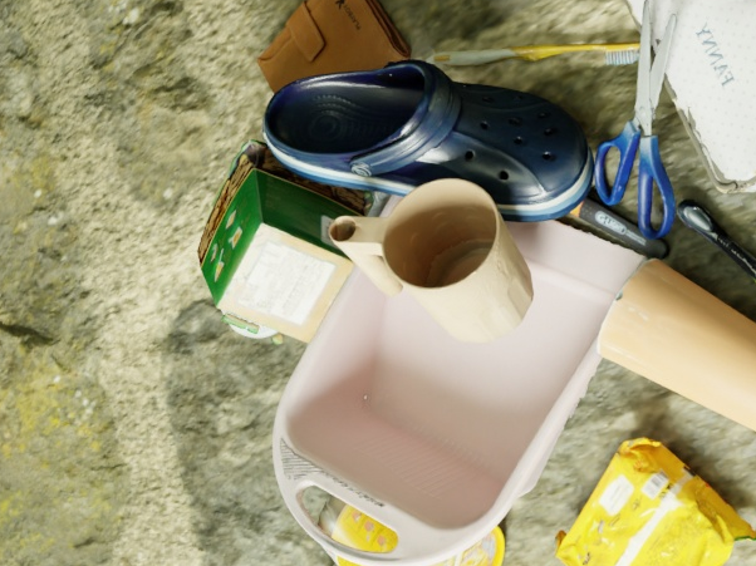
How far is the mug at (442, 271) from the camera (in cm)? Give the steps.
Edge pixels: (329, 223), (531, 303)
Real size across the line of sight ≈ 15.4 cm
Size in pixels = sqrt((531 - 329)^2 + (303 - 223)^2) = 217 px
Focal length ≈ 1150 px
Distance = focal length * real size / size in pixels = 1150 * 15.4 / 217 = 81.6 cm
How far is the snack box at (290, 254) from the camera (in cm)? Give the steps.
Edge pixels: (314, 182), (239, 334)
Real size across the line of sight ≈ 13.0 cm
Size in pixels = sqrt((314 - 239)^2 + (334 - 182)^2) = 169 px
Distance = focal length * real size / size in pixels = 1150 * 13.0 / 169 = 88.5 cm
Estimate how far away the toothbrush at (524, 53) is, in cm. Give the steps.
Edge pixels: (434, 55), (638, 53)
Real size across the line of sight ≈ 15.4 cm
Size in pixels = sqrt((638 - 434)^2 + (55 - 53)^2) = 204 px
Distance = focal length * real size / size in pixels = 1150 * 15.4 / 204 = 86.8 cm
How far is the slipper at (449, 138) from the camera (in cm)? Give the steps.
Edge pixels: (264, 109), (593, 174)
Real size across the line of sight ≈ 24.3 cm
Size in pixels = sqrt((593 - 264)^2 + (174 - 109)^2) = 335 px
Distance = focal length * real size / size in pixels = 1150 * 24.3 / 335 = 83.4 cm
